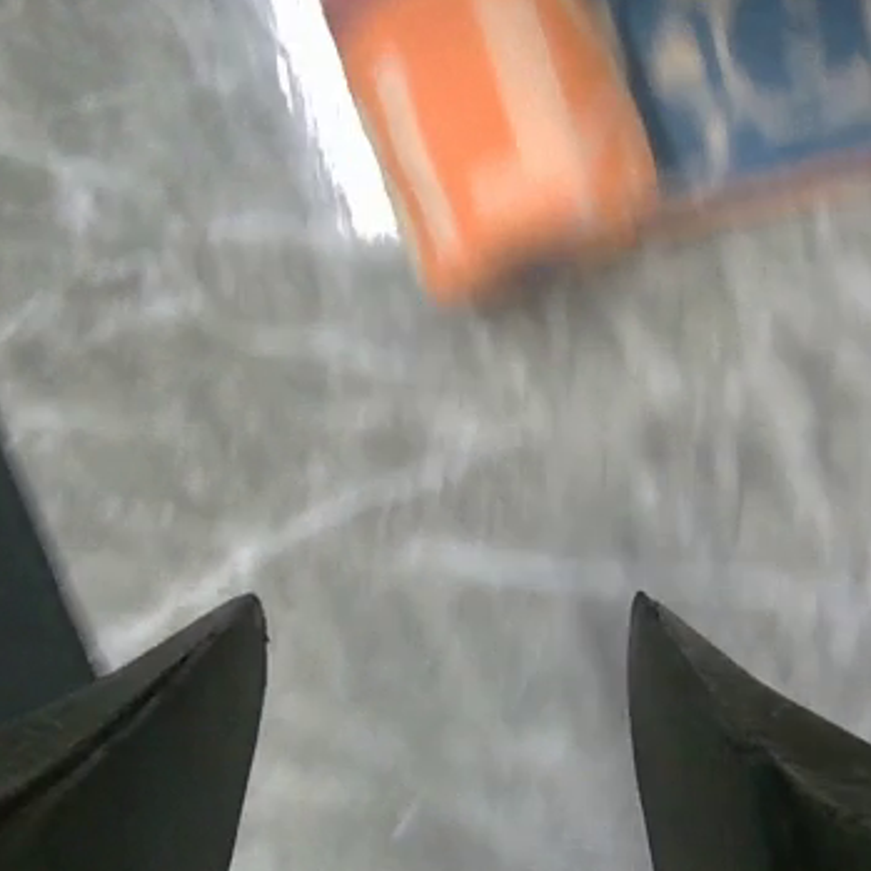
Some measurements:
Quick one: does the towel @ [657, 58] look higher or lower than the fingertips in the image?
In the image, the towel @ [657, 58] appears higher than the fingertips.
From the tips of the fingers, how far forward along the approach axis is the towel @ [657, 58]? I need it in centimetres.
The towel @ [657, 58]: 14.0 centimetres.
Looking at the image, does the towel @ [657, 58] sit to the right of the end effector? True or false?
true
